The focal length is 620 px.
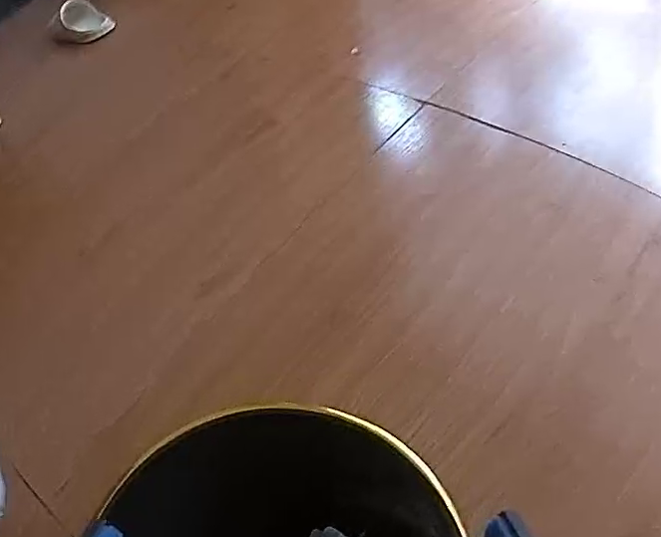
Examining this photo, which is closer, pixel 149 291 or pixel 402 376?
pixel 402 376

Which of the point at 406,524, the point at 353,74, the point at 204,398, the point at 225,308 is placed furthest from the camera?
the point at 353,74

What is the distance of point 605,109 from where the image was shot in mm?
900

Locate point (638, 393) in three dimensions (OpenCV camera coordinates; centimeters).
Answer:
(33.9, 12.4, 60.0)

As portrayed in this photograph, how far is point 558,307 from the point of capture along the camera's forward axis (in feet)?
2.251

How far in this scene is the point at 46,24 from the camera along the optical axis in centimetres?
159.7

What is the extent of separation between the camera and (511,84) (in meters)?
0.971

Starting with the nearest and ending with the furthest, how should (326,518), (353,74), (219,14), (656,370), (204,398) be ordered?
1. (326,518)
2. (656,370)
3. (204,398)
4. (353,74)
5. (219,14)

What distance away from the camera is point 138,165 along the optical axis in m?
1.012

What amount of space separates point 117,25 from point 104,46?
0.345 feet

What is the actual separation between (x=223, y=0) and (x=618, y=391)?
1236 mm

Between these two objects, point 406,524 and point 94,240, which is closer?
point 406,524

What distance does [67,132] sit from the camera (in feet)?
3.768

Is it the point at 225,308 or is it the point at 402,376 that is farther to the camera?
the point at 225,308

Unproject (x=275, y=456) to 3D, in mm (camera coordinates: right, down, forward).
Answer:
(-39, 134, 421)

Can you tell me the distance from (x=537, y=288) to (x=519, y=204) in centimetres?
14.1

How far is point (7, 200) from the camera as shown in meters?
1.050

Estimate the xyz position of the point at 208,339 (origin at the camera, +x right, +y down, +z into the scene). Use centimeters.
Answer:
(-15.1, 8.6, 74.9)

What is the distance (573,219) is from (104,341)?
2.118 ft

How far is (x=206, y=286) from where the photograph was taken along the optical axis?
0.803 meters

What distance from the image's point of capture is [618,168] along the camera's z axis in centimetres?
81.2

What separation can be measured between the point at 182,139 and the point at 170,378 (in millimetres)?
476

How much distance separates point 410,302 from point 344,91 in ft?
1.522
